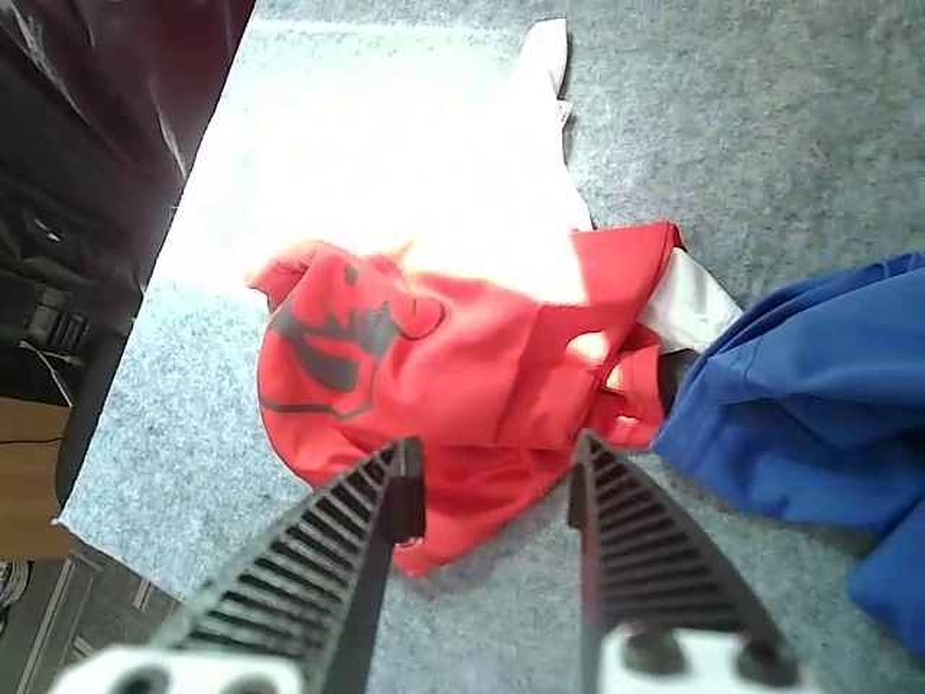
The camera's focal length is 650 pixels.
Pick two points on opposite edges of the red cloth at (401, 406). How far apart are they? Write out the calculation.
Physical size ≈ 18.5 cm
Endpoints: (262, 414), (659, 392)
Apparent size = √((659 − 262)² + (414 − 392)²) = 398 px
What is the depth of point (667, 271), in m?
0.275
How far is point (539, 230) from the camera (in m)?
0.258
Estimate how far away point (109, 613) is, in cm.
126.6
